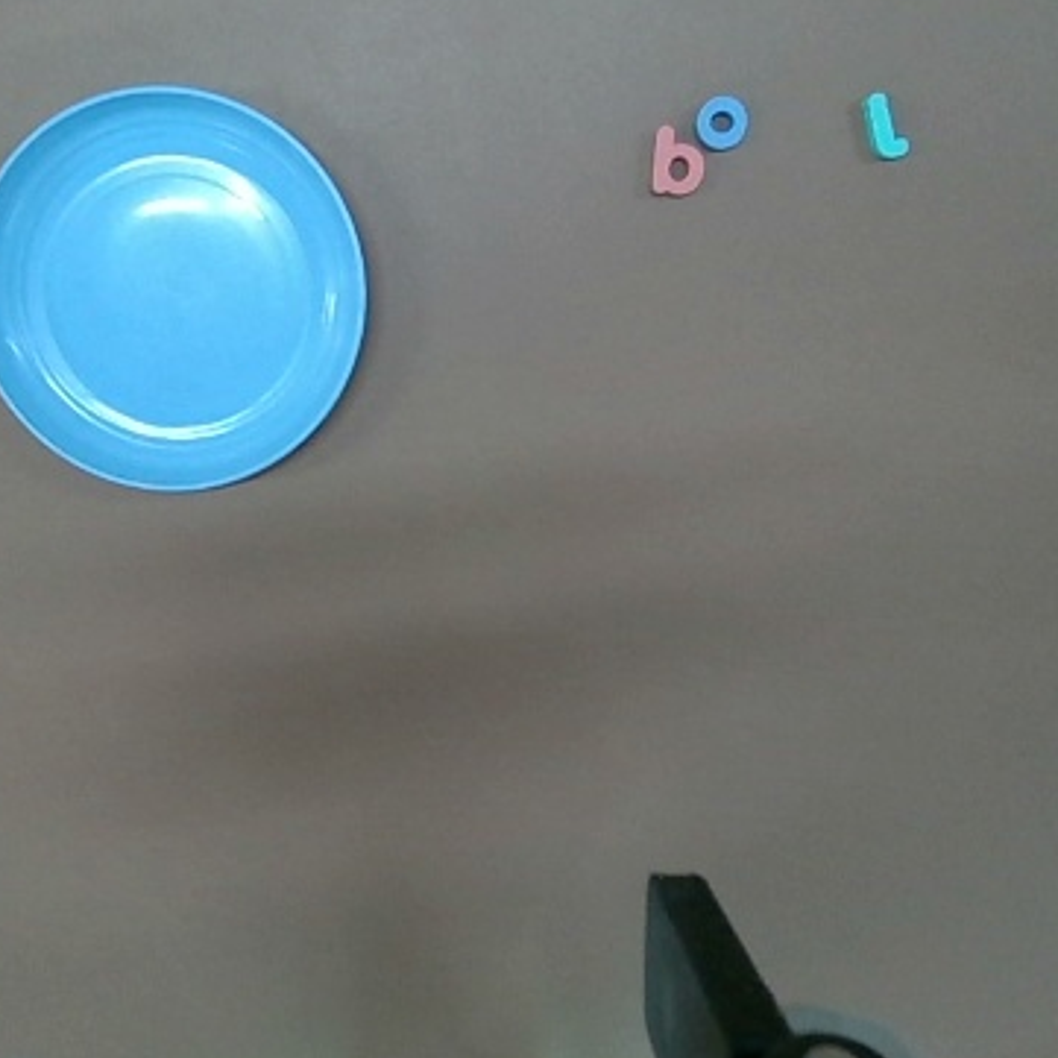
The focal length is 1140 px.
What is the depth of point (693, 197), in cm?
56.9
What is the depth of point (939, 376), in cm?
58.5
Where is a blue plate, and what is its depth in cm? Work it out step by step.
Location: (165, 268)
Endpoints: (167, 89), (167, 487)
Apparent size = 487 - 89 = 398 px
Physical size ≈ 19.7 cm
Depth = focal length * physical size / apparent size = 1140 * 19.7 / 398 = 56.4 cm
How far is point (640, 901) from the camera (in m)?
0.646
